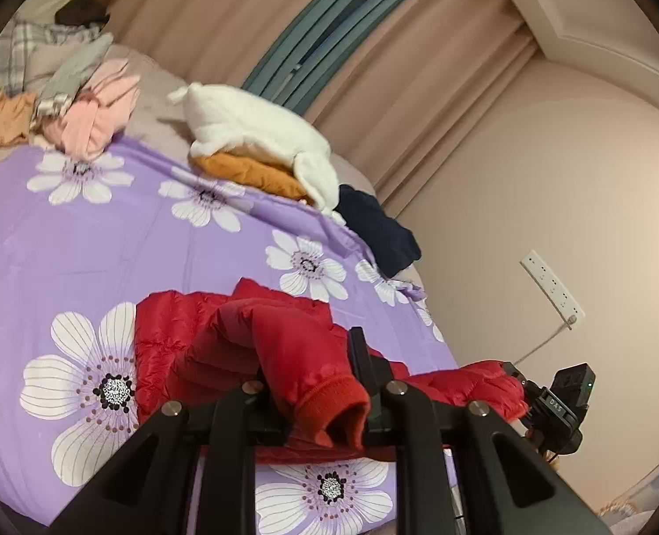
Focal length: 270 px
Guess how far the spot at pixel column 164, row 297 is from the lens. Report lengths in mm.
Somewhere near 279 millimeters.

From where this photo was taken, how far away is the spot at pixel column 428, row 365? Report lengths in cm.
Its depth is about 66.3 centimeters.

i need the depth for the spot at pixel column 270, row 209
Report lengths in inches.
The spot at pixel column 270, row 209 sits about 25.9 inches away.

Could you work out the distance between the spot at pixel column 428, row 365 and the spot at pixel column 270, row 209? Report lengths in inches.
About 23.1 inches, straight-line.

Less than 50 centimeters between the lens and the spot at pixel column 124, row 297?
yes

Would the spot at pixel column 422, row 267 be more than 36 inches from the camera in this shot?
yes

